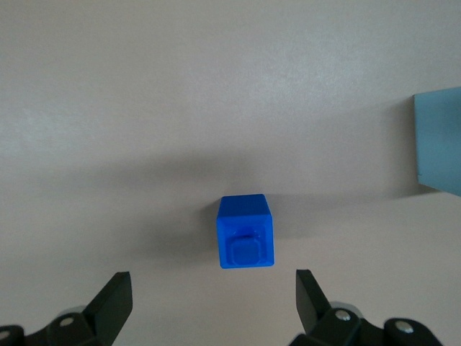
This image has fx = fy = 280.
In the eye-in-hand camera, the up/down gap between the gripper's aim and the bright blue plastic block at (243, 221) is 0.6 centimetres up.
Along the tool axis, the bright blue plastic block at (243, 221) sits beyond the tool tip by 6.9 centimetres.
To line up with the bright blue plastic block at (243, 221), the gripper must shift right.
